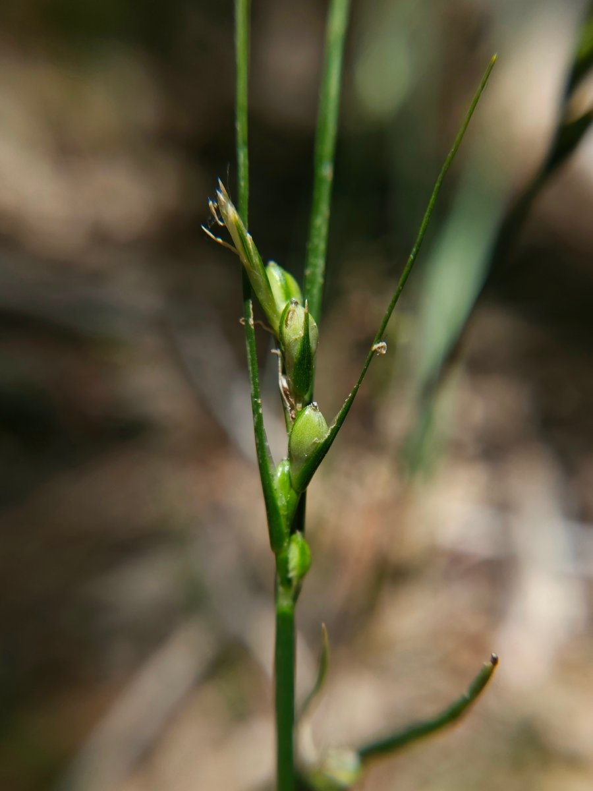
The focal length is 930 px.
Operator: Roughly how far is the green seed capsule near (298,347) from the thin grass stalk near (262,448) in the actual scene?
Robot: approx. 0.5cm
